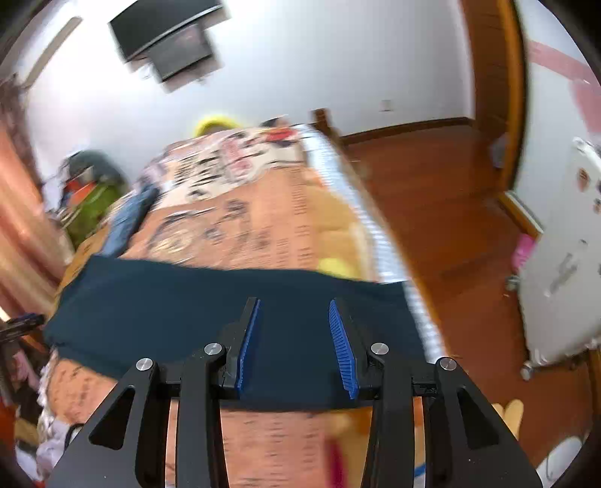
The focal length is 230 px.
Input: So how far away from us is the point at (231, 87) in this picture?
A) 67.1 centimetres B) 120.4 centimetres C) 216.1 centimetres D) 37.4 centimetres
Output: B
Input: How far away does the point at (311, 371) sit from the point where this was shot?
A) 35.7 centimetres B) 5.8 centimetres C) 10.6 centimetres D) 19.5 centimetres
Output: D
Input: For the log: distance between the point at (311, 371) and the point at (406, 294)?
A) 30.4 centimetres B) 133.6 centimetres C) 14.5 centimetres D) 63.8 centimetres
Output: C
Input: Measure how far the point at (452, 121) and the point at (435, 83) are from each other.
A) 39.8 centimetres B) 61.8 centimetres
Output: A
